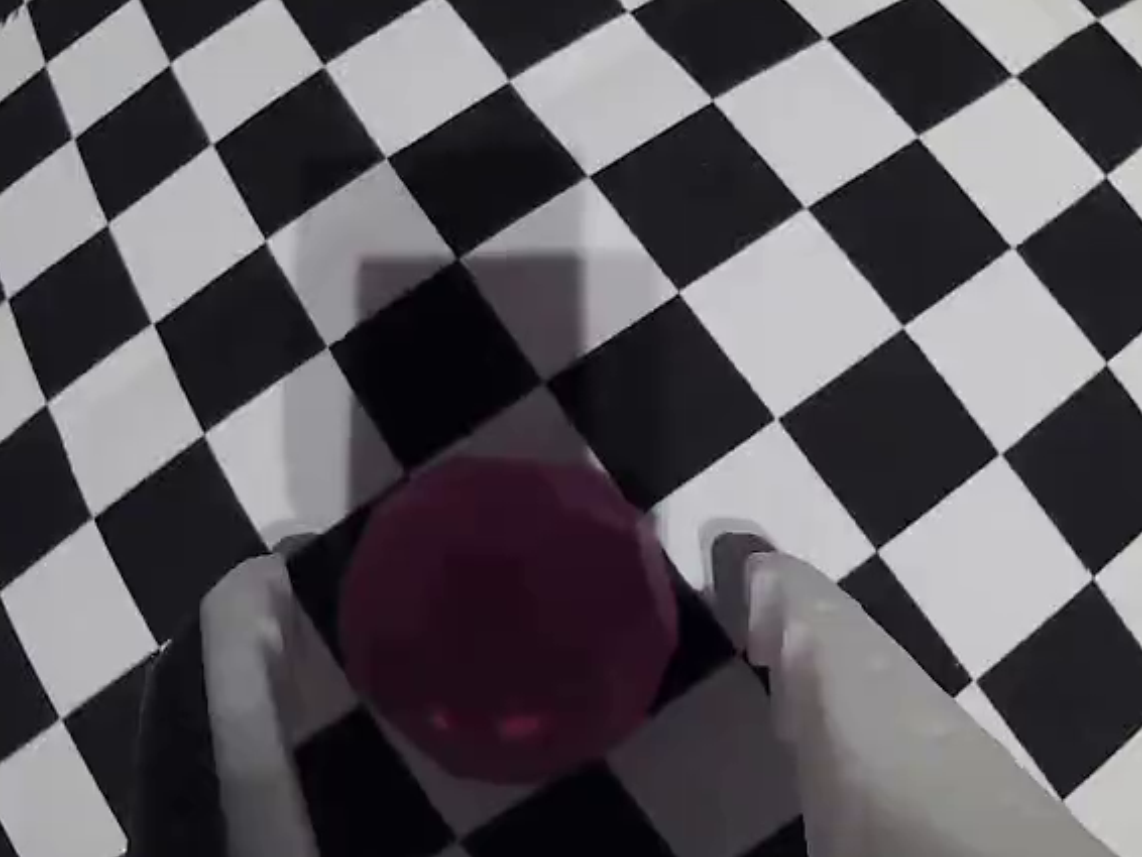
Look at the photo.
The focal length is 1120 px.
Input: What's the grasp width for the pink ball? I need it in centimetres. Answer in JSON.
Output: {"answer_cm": 3.2}
